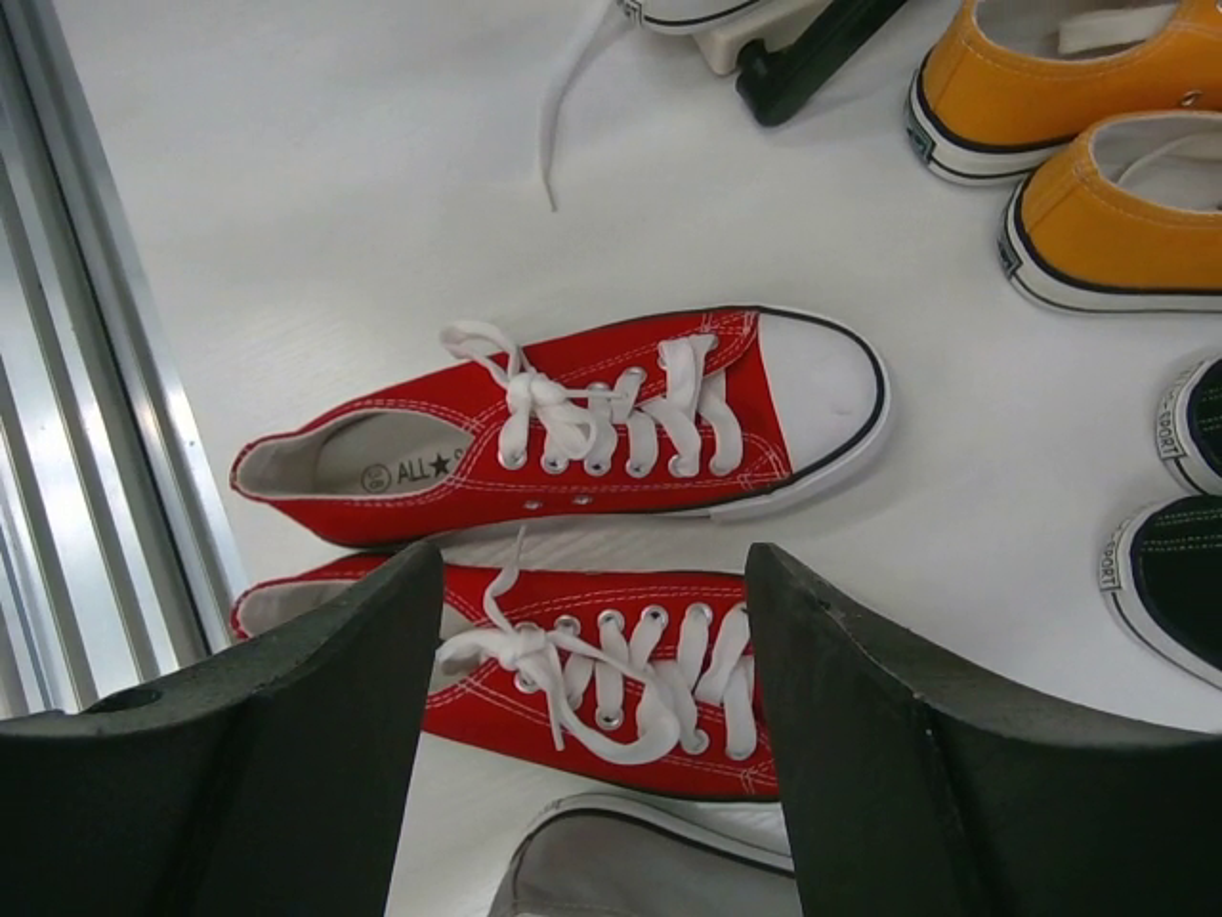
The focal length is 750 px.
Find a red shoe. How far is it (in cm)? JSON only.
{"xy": [732, 411], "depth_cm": 27.9}
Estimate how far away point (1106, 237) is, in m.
0.282
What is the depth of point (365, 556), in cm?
30.2
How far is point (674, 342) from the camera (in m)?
0.284
